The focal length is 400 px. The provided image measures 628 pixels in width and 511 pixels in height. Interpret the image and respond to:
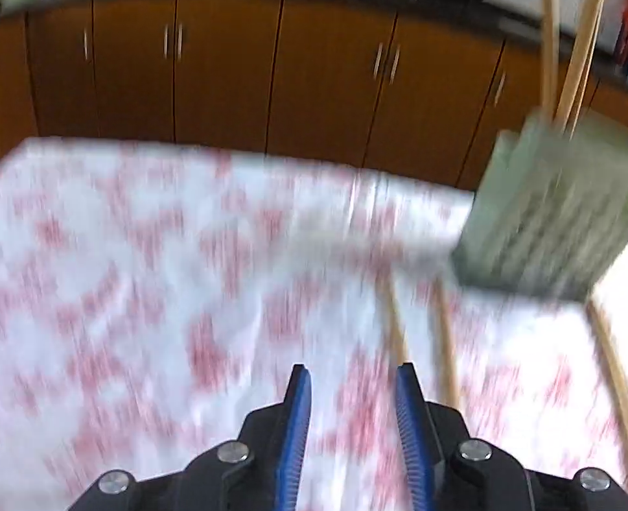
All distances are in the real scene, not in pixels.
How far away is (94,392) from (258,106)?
133.4 centimetres

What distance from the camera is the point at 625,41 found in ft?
4.211

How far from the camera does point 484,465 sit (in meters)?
0.066

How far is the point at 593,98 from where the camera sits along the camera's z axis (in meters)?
1.143

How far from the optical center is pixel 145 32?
119.8 cm

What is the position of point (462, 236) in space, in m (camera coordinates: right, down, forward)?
(0.117, -0.016, 0.300)

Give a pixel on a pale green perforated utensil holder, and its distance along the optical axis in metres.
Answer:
(557, 211), 0.226 metres

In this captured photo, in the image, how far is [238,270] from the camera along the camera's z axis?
27.5 cm

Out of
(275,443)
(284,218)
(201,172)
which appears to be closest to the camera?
(275,443)

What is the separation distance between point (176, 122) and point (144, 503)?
1571 millimetres

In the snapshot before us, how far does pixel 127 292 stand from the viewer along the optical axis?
0.810ft

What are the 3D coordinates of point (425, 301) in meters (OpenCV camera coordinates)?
(0.079, 0.032, 0.275)

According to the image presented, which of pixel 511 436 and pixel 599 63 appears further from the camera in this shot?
pixel 599 63

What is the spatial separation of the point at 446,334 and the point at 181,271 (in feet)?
0.612

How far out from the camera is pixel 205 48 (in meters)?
1.237

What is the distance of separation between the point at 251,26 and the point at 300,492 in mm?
1360

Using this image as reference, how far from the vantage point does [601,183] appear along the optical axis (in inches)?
8.05

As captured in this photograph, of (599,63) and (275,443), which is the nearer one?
(275,443)
